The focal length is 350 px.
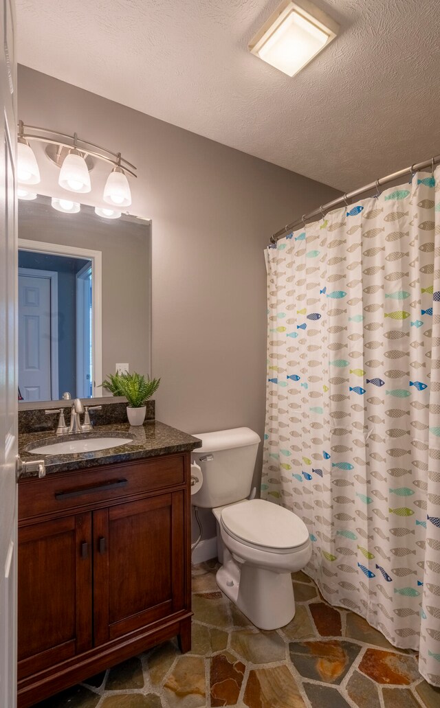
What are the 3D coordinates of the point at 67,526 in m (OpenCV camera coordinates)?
(-0.54, 0.61, 1.23)

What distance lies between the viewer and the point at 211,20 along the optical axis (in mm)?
1342

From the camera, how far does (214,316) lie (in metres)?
2.13

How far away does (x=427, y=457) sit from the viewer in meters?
1.43

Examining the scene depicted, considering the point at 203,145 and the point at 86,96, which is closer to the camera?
the point at 86,96

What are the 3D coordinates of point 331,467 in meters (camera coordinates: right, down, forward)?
(0.57, 0.58, 1.77)

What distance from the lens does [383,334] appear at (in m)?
1.55

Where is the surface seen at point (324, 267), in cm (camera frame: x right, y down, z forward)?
(56, -46, 186)

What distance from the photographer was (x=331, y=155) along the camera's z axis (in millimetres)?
2230

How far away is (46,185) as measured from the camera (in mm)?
1630

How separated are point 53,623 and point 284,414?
4.85ft

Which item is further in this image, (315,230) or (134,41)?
(315,230)

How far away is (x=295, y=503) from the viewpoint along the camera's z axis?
209cm

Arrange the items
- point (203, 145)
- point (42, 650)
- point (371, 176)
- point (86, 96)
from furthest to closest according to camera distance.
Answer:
point (371, 176) > point (203, 145) > point (86, 96) > point (42, 650)

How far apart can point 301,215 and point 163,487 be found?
82.1 inches

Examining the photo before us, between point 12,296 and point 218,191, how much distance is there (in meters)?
1.72

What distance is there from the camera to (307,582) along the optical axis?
1.97m

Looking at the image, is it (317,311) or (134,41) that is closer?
(134,41)

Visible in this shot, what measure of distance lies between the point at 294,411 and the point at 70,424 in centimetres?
124

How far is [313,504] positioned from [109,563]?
114 cm

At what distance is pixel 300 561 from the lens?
1519 mm

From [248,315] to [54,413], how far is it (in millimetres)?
1274

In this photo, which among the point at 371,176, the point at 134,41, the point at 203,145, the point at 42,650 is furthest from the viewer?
the point at 371,176
